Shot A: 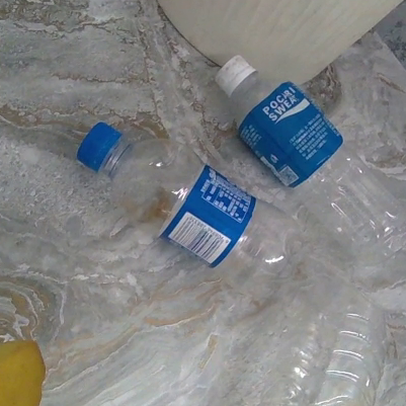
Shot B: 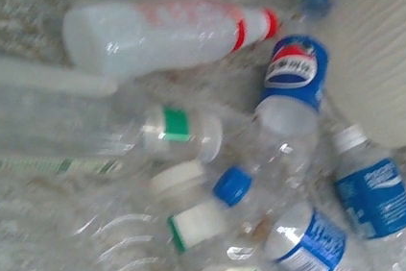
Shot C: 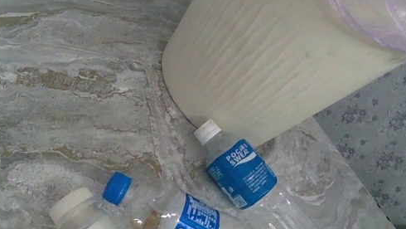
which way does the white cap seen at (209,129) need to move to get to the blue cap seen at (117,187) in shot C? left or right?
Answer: Left.
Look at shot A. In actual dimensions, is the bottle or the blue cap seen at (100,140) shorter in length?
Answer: The blue cap.
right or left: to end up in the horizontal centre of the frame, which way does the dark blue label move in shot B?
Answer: Left.
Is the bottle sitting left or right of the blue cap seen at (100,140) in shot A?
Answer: Right.
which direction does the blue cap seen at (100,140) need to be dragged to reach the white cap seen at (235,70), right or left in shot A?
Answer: Right.
